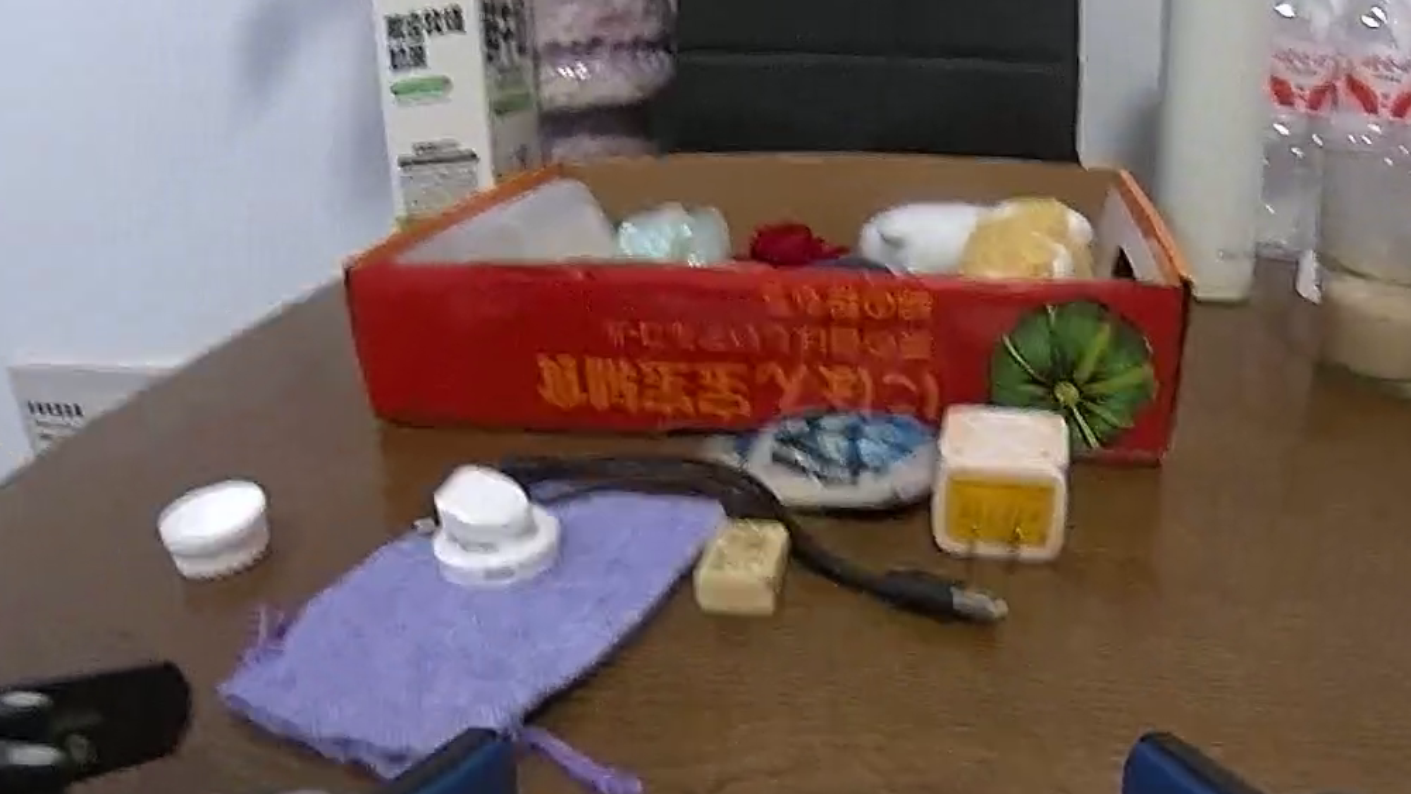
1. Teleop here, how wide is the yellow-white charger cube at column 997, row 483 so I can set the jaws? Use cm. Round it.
4 cm.
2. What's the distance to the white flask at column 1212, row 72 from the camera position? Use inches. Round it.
20 in.
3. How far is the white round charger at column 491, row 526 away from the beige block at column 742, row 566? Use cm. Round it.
8 cm.
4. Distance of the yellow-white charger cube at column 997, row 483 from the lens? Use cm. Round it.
31 cm.
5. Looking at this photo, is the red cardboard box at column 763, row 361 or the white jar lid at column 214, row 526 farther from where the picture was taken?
The red cardboard box.
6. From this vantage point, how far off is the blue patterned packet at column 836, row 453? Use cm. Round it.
35 cm.
